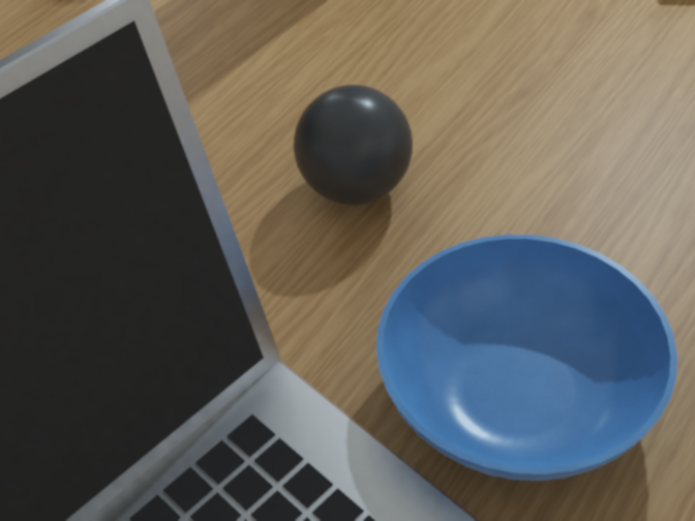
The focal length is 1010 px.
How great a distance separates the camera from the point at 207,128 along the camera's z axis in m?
0.634

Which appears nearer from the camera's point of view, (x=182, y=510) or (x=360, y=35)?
(x=182, y=510)

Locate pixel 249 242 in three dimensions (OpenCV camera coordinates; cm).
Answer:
(-5.5, -1.0, 56.8)

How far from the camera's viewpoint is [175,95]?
15.76 inches

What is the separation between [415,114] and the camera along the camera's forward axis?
63.1 centimetres

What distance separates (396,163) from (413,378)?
126 mm

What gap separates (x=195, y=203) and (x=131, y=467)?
0.125 meters

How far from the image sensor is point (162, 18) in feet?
2.350

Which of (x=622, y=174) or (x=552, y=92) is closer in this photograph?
(x=622, y=174)

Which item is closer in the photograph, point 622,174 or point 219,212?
point 219,212

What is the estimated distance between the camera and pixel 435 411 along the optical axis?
1.562 feet

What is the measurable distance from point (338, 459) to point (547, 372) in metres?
0.112

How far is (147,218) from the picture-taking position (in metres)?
0.411

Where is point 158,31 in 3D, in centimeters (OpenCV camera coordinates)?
(-7.2, -8.7, 38.5)

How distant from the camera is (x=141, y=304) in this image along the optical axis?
0.425 meters

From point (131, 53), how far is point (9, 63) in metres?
0.048

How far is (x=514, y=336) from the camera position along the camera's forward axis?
50.8 cm
